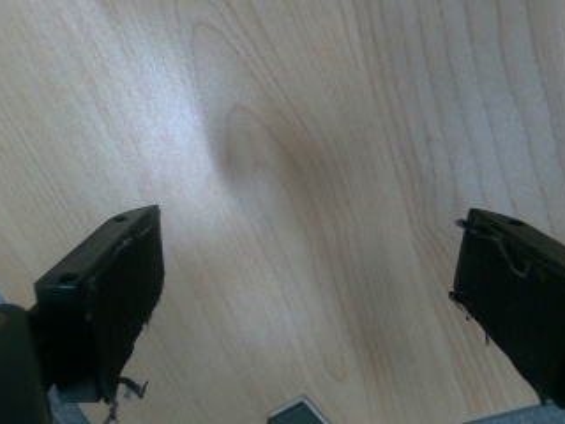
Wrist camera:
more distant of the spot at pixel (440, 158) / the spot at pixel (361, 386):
the spot at pixel (361, 386)
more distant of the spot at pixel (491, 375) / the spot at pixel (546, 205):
the spot at pixel (491, 375)
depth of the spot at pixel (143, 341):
16.7 centimetres
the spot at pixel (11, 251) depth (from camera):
15.4 centimetres
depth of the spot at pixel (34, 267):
15.6 centimetres
